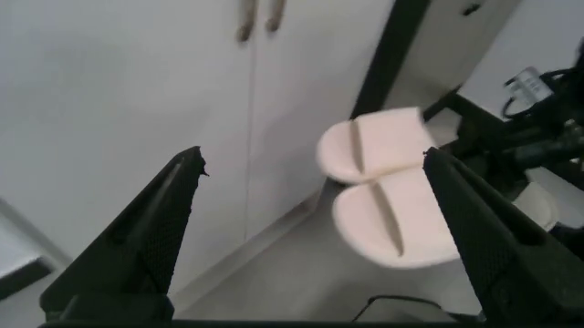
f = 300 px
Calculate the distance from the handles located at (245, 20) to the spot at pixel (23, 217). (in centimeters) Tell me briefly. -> About 28.3 centimeters, straight-line.
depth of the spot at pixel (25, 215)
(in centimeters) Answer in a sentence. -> I'd say 25.3 centimeters.
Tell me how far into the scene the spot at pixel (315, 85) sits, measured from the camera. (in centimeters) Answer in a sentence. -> That's 50.0 centimeters.
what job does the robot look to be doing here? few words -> picking up or tidying footwear
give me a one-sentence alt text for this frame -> A blurry view between two black gripper fingers of a pair of white slippers beside a white cabinet.
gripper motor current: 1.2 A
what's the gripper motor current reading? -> 1.2 A
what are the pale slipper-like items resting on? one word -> floor
